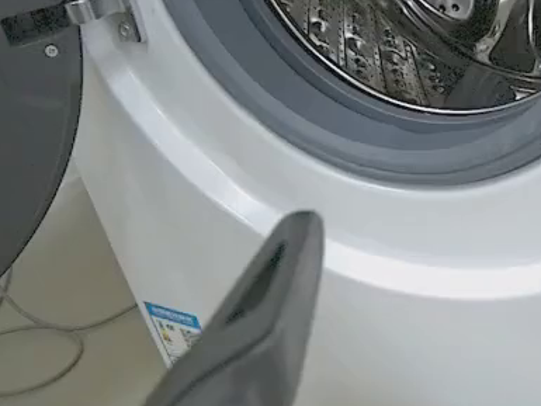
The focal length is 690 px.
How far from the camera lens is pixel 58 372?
900mm

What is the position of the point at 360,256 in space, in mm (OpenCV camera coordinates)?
(68, 40, 519)

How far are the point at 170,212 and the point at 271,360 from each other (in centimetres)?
52.4

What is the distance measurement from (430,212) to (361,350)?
0.500ft

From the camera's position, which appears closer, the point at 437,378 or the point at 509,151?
the point at 509,151

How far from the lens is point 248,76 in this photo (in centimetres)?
49.8

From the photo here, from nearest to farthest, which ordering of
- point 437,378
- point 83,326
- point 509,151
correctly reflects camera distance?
point 509,151 → point 437,378 → point 83,326

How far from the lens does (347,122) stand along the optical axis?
49.3 cm

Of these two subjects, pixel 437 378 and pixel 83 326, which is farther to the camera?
pixel 83 326

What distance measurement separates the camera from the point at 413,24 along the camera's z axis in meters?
0.782

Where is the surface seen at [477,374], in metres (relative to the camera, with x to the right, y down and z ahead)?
(0.152, 0.128, 0.497)

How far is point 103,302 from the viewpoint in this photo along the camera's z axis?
100.7 cm

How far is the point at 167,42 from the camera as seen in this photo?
0.529 meters

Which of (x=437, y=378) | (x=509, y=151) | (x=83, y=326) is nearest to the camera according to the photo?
(x=509, y=151)

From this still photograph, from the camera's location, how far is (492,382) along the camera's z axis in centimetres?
49.1

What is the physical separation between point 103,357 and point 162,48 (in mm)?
490

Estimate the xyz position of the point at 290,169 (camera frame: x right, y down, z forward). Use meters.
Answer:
(0.016, -0.025, 0.522)

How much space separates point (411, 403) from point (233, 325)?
20.02 inches

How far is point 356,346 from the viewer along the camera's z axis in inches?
22.06

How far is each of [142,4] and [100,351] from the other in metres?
0.521

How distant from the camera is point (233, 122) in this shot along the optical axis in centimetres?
53.1

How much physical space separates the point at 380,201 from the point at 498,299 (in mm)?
107
